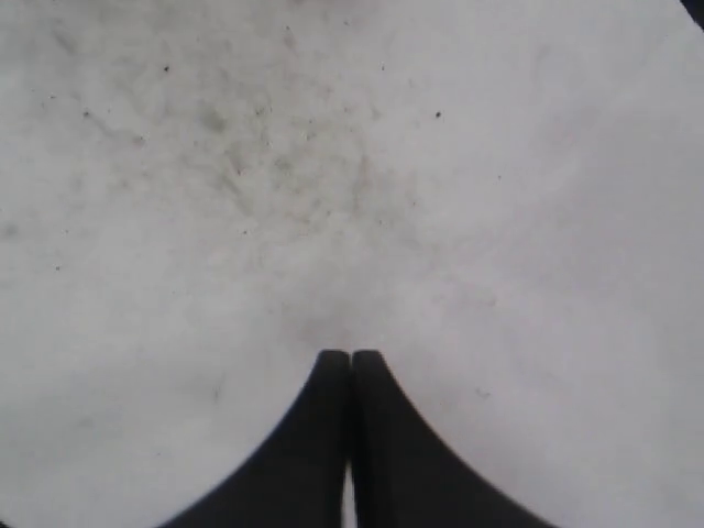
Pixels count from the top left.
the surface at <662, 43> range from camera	42.6 centimetres.
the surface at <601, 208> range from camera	40.4 centimetres.
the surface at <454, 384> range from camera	37.0 centimetres.
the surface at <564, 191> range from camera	39.8 centimetres.
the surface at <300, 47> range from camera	35.9 centimetres.
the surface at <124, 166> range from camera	33.0 centimetres.
